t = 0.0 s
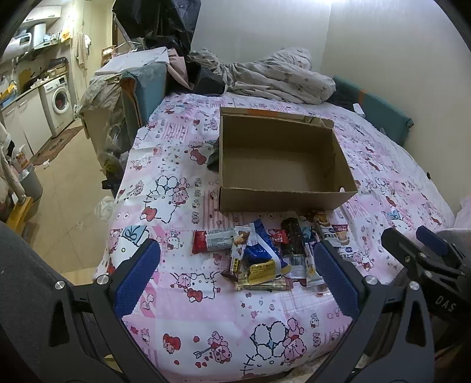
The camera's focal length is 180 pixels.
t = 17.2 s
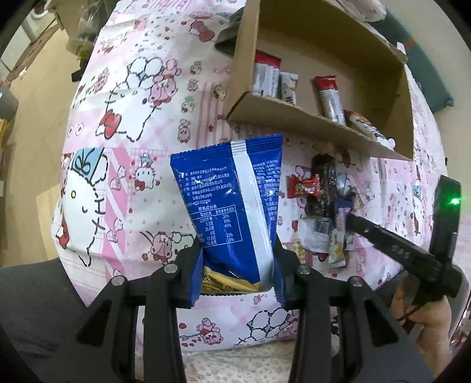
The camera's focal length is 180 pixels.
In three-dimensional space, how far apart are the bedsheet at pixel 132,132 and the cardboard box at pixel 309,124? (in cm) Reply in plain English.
Somewhere around 18.6 cm.

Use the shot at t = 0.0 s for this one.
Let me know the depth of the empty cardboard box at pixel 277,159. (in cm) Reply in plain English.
Estimated at 45.3 cm.

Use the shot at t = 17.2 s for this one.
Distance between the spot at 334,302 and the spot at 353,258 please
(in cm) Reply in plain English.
About 21.4 cm, straight-line.

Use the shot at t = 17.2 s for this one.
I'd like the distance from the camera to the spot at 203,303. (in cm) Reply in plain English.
Looks like 16.3 cm.

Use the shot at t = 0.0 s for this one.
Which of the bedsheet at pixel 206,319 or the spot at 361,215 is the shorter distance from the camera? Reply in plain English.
The closer one is the bedsheet at pixel 206,319.

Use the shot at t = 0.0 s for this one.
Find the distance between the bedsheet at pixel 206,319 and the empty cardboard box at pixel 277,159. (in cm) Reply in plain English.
About 38.6 cm, straight-line.

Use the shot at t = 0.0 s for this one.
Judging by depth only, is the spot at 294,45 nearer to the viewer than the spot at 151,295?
Nope

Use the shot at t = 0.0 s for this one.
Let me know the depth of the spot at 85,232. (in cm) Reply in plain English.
Depth: 73.1 cm.

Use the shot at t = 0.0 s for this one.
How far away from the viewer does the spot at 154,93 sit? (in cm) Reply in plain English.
Approximately 62.1 cm.

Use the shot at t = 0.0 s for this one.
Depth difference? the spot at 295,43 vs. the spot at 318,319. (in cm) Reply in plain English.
The spot at 295,43 is farther by 108.7 cm.

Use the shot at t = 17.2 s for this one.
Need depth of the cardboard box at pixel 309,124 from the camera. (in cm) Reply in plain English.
It's roughly 15.9 cm from the lens.

